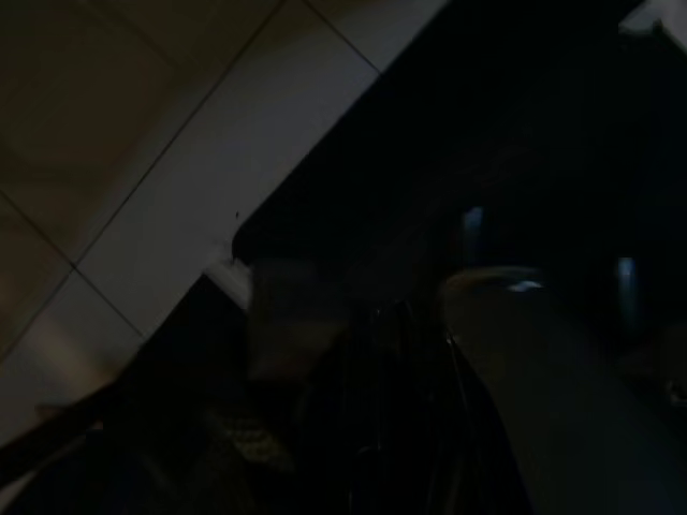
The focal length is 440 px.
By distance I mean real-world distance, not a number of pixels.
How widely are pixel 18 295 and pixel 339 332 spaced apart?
93.7cm

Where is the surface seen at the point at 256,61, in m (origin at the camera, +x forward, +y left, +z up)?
(0.658, 0.139, 0.293)

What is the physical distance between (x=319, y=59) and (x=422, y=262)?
1.095 ft

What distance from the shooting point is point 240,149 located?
67.9 centimetres

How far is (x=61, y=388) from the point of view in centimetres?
80.7

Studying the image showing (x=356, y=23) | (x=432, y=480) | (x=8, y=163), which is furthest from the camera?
(x=8, y=163)

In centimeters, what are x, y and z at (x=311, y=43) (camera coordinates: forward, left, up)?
(63.5, 5.3, 31.0)

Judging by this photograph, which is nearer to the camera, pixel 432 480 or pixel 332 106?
pixel 432 480

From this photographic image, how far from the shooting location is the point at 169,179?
72.2 cm

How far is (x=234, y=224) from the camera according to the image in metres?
0.694

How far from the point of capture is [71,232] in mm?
776

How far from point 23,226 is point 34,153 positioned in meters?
0.136

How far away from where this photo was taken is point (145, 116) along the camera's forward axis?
0.734 m

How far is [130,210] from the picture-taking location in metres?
0.748

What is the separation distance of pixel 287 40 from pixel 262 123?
126mm

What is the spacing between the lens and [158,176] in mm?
729

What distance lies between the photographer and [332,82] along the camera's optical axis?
2.088ft

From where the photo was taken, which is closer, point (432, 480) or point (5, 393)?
point (432, 480)

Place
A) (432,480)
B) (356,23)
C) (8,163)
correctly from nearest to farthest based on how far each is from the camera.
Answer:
(432,480) < (356,23) < (8,163)

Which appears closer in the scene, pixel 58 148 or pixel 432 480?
pixel 432 480

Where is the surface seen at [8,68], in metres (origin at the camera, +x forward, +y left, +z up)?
(0.808, 0.634, 0.348)

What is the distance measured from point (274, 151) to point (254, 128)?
0.048 metres

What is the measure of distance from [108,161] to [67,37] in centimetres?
24.7
